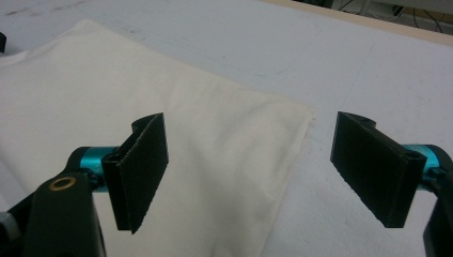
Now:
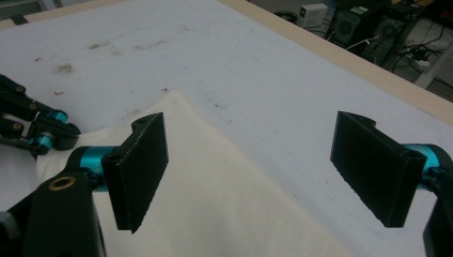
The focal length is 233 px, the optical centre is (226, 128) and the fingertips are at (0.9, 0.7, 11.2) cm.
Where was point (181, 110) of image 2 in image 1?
[94, 31]
